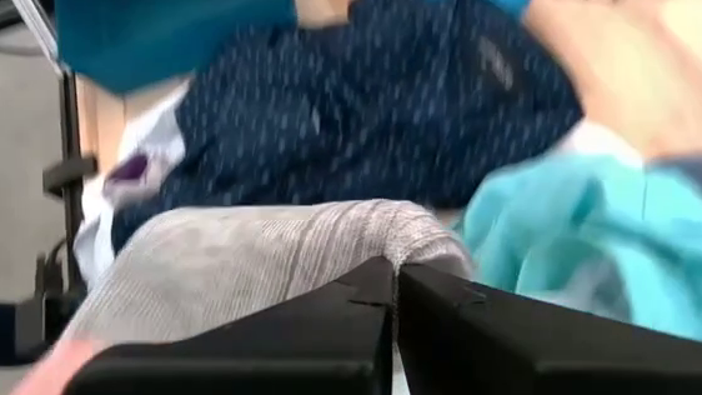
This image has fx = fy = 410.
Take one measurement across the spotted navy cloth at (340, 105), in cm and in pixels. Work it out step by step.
Actual size ≈ 35.3 cm
Endpoints: (180, 126), (566, 76)
Apparent size = √((566 − 180)² + (126 − 76)²) = 389 px
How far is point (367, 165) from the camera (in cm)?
30.5
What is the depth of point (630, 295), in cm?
18.8
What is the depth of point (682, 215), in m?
0.20
